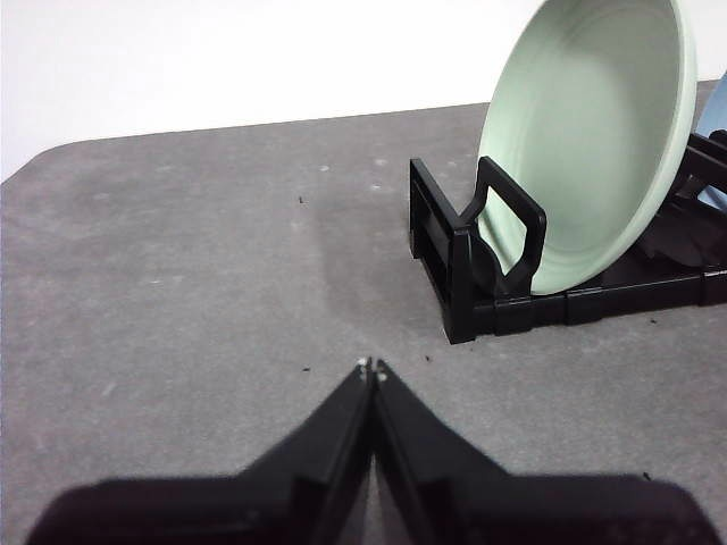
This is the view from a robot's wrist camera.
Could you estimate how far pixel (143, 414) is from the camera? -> 28.5 cm
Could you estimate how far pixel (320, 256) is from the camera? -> 41.7 cm
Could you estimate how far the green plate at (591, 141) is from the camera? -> 32.3 cm
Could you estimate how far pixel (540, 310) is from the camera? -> 32.1 cm
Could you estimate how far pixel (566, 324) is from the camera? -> 32.7 cm
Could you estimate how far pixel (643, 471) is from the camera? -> 23.7 cm
